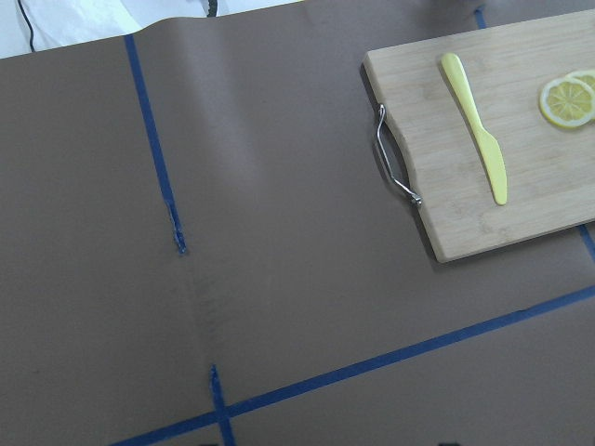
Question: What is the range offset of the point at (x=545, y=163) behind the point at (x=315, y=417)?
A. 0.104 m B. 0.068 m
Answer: B

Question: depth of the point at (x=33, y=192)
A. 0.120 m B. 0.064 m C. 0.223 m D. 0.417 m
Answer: D

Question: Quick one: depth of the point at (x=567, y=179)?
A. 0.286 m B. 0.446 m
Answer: B

